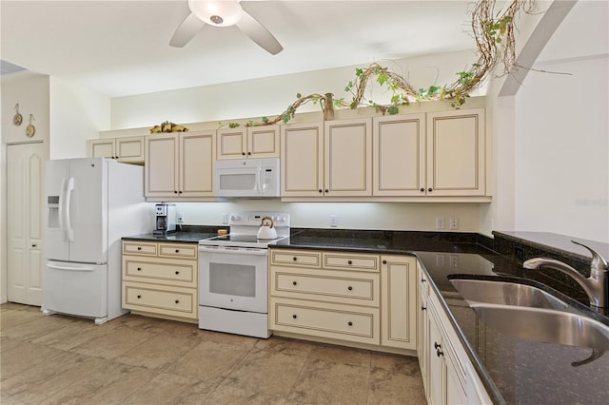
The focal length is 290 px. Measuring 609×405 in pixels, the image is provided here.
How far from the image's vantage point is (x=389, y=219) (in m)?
3.10

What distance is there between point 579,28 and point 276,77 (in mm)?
2699

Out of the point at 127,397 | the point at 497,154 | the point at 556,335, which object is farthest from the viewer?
the point at 497,154

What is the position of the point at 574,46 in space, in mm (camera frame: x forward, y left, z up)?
(2113, -1939, 1125)

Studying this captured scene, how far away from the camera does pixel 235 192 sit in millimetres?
3160

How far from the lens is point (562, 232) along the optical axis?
89.6 inches

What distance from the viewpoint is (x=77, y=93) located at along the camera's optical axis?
3887 millimetres

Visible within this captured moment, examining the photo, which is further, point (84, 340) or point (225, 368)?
point (84, 340)

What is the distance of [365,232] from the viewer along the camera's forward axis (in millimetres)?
3135

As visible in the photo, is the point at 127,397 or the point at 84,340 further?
the point at 84,340

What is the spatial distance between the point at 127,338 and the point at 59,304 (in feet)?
4.05

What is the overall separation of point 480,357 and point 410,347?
5.89 ft

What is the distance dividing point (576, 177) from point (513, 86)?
34.1 inches

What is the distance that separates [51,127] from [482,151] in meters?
4.73

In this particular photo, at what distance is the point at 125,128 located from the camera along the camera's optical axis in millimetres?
4258

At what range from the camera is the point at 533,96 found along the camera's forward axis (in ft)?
7.59

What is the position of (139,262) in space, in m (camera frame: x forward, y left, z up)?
(3.28, 1.84, -0.67)

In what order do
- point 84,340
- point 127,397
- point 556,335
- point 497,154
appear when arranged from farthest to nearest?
point 84,340 → point 497,154 → point 127,397 → point 556,335

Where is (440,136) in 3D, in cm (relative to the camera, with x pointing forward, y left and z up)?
(261, -121, 59)

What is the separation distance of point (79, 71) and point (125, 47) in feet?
3.41

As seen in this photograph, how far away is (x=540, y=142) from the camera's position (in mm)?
2312

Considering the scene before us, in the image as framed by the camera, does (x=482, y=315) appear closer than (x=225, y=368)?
Yes

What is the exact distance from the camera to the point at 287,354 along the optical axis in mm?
2527
